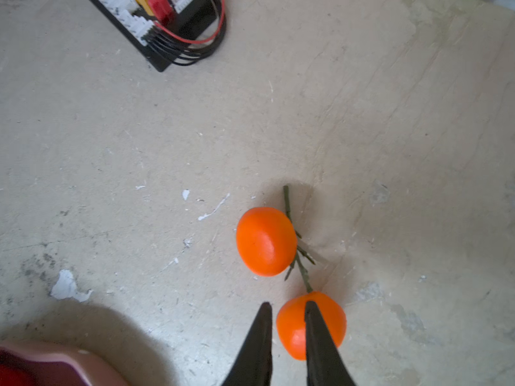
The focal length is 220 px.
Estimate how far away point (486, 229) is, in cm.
16.7
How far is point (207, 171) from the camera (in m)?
0.17
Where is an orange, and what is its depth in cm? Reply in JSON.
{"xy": [266, 240], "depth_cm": 13.1}
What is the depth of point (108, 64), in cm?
18.3
